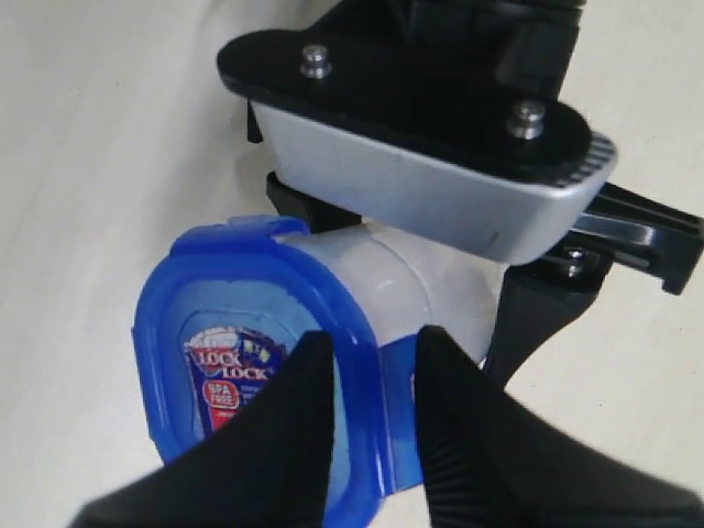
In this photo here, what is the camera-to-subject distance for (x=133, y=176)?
237 mm

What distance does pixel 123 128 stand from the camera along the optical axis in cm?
23.2

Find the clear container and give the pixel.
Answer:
(429, 281)

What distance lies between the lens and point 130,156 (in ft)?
0.770

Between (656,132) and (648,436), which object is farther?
(648,436)

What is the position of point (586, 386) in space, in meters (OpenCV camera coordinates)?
(0.145, 0.091, 0.337)

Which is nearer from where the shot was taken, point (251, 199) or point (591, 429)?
point (251, 199)

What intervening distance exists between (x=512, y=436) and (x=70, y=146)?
0.218 m

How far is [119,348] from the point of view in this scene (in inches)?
9.92

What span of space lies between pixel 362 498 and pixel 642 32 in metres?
0.287

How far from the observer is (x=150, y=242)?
0.245 metres

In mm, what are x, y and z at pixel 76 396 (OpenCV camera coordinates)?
(-126, 72, 252)

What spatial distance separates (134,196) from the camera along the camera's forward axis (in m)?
0.239

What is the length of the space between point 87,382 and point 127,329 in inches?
1.19

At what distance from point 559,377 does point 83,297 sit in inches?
10.47

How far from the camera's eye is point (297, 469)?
0.208 ft

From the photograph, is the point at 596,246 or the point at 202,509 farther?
the point at 596,246

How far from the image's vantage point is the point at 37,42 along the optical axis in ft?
0.709
